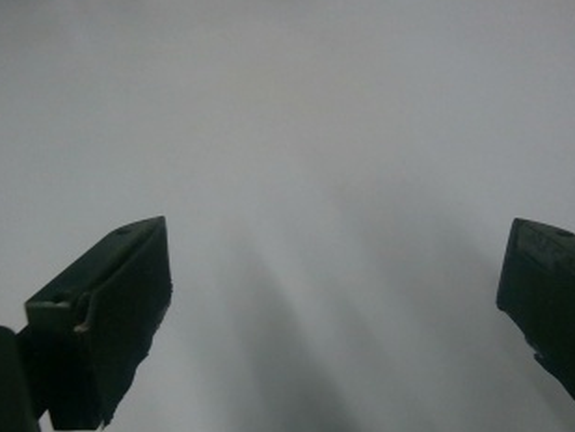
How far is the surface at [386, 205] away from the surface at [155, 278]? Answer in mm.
About 116 millimetres apart.
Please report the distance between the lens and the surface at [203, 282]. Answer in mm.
Roughly 165 millimetres.
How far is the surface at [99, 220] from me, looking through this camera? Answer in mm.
It's about 189 millimetres away.
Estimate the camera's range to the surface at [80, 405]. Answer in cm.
About 6.5 centimetres from the camera.
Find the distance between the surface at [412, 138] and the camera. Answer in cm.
Depth: 19.3 centimetres.
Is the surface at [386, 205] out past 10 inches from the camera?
no
